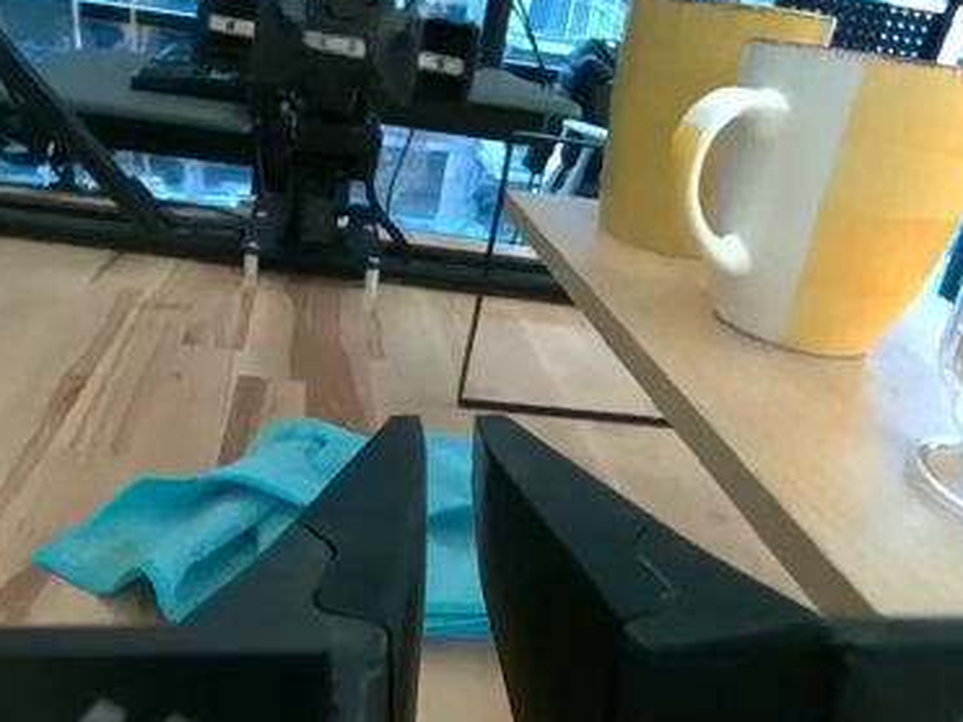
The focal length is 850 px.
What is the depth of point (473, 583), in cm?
36.3
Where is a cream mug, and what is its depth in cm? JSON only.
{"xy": [857, 133], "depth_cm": 26.6}
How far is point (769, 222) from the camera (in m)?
0.292
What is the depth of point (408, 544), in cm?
7.2
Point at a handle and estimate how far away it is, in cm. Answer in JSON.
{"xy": [735, 105], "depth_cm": 27.5}
